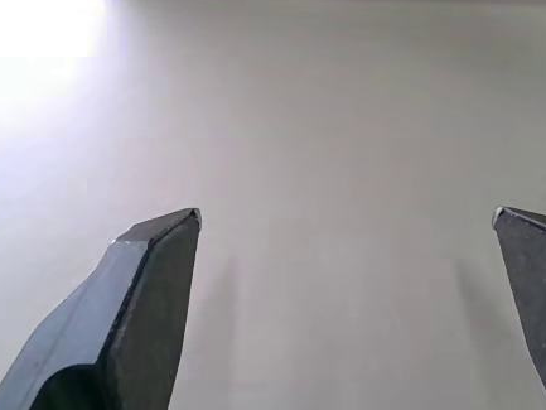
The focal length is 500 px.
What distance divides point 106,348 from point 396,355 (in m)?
0.078

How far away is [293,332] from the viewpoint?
0.125 m

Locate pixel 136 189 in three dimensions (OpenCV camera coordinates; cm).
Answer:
(-4.2, -0.5, 15.8)

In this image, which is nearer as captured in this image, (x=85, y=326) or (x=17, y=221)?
(x=85, y=326)

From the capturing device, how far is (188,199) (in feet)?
0.513

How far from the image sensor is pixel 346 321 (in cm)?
12.7

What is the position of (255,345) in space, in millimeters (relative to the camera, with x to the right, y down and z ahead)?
(-4, 34, 122)

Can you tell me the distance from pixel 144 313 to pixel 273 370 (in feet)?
0.179

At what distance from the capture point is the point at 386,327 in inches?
4.90

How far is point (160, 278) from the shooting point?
3.11 inches

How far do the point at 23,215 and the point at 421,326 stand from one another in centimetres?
11.9

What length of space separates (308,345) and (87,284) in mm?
66

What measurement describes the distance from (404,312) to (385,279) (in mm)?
11

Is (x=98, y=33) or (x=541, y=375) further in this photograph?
(x=98, y=33)

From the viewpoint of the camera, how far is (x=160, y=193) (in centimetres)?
15.7

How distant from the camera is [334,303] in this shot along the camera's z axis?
0.428 feet

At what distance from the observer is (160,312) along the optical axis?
7.9cm

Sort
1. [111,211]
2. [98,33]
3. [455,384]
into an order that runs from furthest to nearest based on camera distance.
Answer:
[98,33] → [111,211] → [455,384]

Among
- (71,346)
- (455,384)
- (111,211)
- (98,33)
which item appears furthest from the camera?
(98,33)

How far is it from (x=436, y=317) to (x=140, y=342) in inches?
3.25

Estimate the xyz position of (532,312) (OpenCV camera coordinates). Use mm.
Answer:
(46, 19, 86)

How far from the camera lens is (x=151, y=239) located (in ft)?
0.266
